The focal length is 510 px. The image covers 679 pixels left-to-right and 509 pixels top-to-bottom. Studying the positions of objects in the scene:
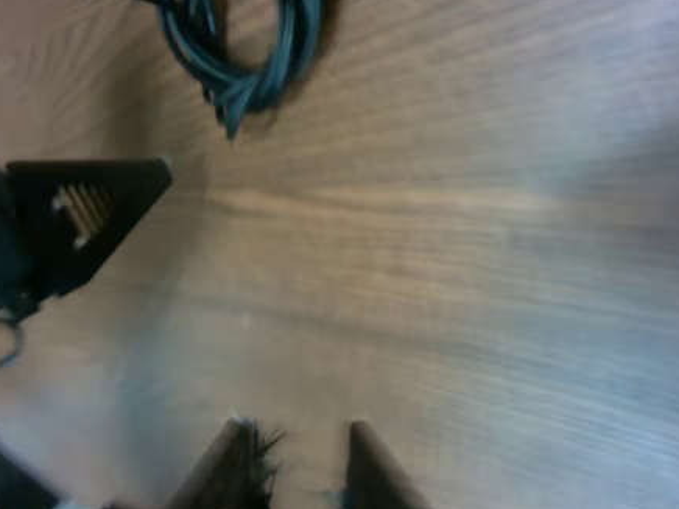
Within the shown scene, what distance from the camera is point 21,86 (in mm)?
417

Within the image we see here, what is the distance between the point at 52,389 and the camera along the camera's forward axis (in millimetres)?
578

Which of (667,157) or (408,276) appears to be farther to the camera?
(408,276)

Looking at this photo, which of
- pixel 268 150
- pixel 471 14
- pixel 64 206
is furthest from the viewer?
pixel 268 150

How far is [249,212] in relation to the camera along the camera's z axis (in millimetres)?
295

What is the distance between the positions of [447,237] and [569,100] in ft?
0.237

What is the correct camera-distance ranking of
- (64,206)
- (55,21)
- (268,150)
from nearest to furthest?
(64,206) < (268,150) < (55,21)

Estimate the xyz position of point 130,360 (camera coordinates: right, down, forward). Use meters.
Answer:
(-0.186, 0.094, 0.437)

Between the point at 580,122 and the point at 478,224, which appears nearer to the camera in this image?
the point at 580,122

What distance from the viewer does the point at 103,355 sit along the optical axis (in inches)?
18.38

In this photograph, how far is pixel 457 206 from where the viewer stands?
0.220 metres

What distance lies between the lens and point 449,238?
22.7cm

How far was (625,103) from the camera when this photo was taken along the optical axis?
0.176 m

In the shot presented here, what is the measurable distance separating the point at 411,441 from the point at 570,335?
108 millimetres

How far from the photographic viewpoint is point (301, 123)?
255 millimetres

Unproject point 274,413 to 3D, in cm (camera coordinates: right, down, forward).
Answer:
(-4.4, 10.7, 33.6)

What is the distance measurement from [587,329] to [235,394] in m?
0.241

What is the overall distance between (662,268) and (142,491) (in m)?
0.511

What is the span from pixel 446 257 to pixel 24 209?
194mm

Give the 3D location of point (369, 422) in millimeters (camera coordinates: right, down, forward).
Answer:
(17, 96, 288)

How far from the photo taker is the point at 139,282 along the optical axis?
390 mm

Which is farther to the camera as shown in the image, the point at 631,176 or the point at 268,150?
the point at 268,150

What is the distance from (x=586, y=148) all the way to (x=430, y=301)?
0.094m
